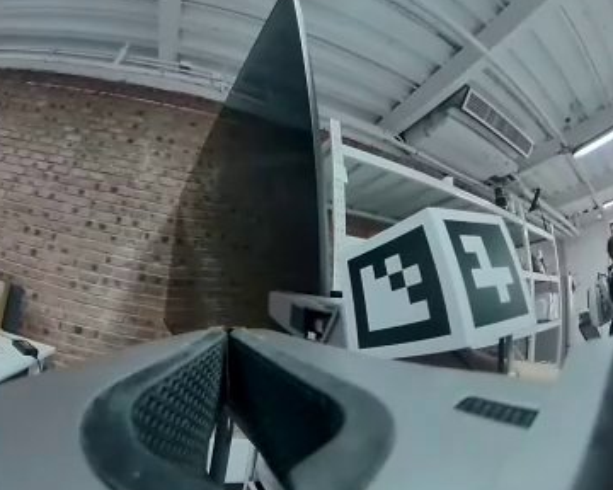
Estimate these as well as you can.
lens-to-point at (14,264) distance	83.4 cm
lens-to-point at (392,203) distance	174.3 cm
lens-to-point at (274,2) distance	121.7 cm
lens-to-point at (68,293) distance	99.4 cm
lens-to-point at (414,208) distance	182.3 cm
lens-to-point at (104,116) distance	119.4 cm
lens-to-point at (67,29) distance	96.6 cm
